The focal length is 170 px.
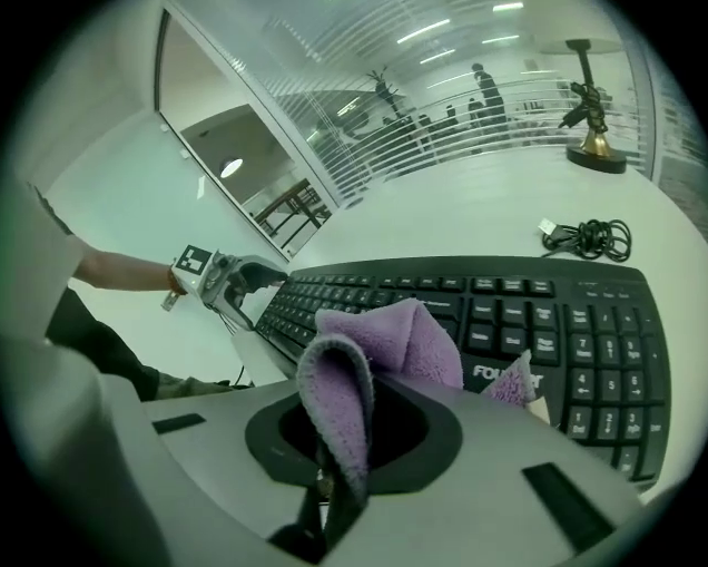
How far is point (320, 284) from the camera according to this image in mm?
228

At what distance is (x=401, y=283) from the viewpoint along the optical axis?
14.7cm

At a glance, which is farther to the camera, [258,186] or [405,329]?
[258,186]

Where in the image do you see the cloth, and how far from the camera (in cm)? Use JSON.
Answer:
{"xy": [382, 350], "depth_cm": 9.5}

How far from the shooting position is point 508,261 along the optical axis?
0.330ft

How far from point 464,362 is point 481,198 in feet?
0.812

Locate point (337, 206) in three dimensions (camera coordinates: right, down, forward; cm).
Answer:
(-7.0, -33.1, 68.6)

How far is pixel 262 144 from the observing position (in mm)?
3153

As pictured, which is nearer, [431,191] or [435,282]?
[435,282]

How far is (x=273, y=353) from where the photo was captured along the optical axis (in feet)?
0.646

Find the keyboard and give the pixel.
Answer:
(554, 316)

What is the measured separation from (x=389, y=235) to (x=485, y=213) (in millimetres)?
147

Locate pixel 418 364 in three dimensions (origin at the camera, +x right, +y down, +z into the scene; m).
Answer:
(0.037, 0.047, 0.089)

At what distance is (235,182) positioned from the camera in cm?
319.0

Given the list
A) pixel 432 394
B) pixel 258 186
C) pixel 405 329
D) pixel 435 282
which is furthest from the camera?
pixel 258 186

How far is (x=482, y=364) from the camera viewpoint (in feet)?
0.246

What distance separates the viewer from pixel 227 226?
1095 millimetres

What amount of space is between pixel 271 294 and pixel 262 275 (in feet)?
0.220

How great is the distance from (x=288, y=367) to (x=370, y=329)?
4.82 inches
